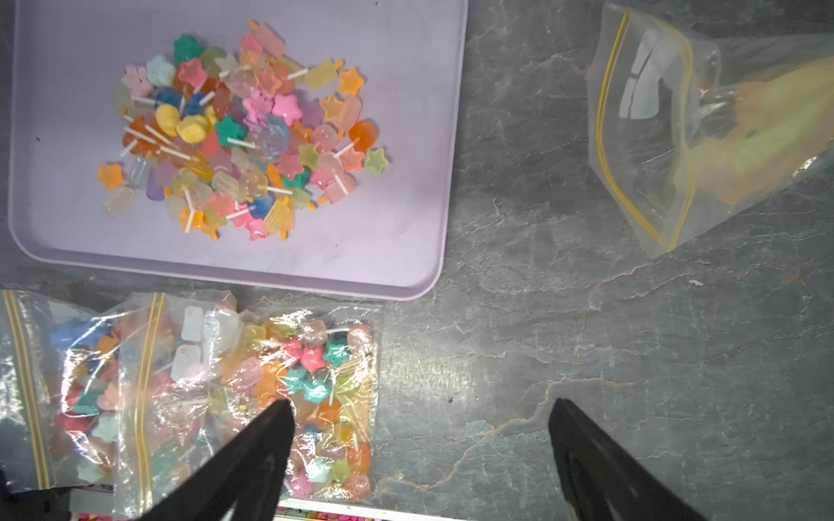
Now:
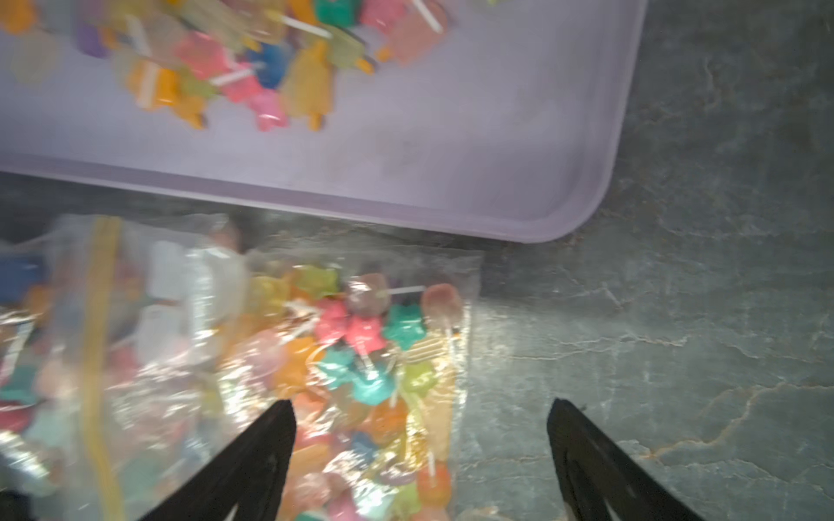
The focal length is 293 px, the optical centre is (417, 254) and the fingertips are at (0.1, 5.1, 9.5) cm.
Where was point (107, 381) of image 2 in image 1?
[152, 393]
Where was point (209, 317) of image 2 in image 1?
[217, 350]
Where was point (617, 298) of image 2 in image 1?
[462, 330]
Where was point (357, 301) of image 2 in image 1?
[307, 338]
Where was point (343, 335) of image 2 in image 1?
[298, 359]
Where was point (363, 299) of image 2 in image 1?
[311, 336]
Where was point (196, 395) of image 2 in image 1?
[207, 400]
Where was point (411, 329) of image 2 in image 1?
[340, 353]
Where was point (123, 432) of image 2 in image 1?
[158, 427]
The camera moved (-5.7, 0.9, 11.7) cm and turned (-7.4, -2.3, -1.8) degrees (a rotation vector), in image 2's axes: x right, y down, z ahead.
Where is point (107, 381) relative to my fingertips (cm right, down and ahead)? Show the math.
Same point in image 1: (152, 393)
Lens distortion: small
Corrected for the turn = (152, 393) rotated by (7.4, 2.3, 1.8) degrees = (181, 338)
Shift in x = 181 − 107 = 74 px
Pixels from centre = 181 − 417 = -236 px
Depth = (focal length × move right − pixels from centre × move ahead) / shift = (293 × (-5.7) − (-236) × 11.7) / 74 = (-1670.1 − (-2761.2)) / 74 = 1091.1 / 74 = 14.7 cm
Right of the camera ≈ -15.6 cm
Down from the camera ≈ 6.0 cm
Offset = (right, down, depth) − fingertips = (-15.6, 6.0, 14.7) − (0.1, 5.1, 9.5) = (-15.7, 0.9, 5.2) cm
Between the fingers? no
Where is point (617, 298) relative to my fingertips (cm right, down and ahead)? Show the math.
Same point in image 1: (462, 330)
Lens distortion: small
Corrected for the turn = (462, 330) rotated by (7.4, 2.3, 1.8) degrees = (471, 293)
Shift in x = 471 − 617 = -146 px
Pixels from centre = 471 − 417 = 54 px
Depth = (focal length × move right − pixels from centre × move ahead) / shift = (293 × (-5.7) − 54 × 11.7) / (-146) = (-1670.1 − 631.8) / (-146) = -2301.9 / (-146) = 15.8 cm
Right of the camera ≈ 10.8 cm
Down from the camera ≈ 2.2 cm
Offset = (right, down, depth) − fingertips = (10.8, 2.2, 15.8) − (0.1, 5.1, 9.5) = (10.7, -2.9, 6.3) cm
Between the fingers? no
